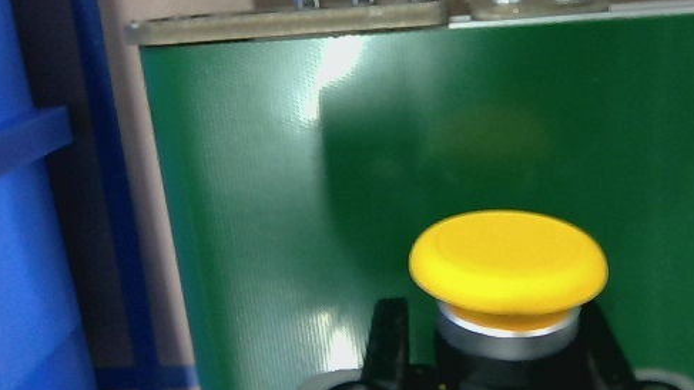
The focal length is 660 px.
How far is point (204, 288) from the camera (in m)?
0.18
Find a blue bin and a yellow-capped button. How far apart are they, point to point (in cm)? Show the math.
Blue bin: pixel (40, 386), depth: about 22.6 cm
Yellow-capped button: pixel (509, 269), depth: about 13.5 cm
Difference across the image: about 16.5 cm
Depth difference = 22.6 - 13.5 = 9.1 cm
Straight-line distance = sqrt(difference across the image^2 + depth difference^2) = sqrt(16.5^2 + 9.1^2) = 18.8 cm
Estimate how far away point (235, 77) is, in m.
0.17
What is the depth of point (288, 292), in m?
0.18
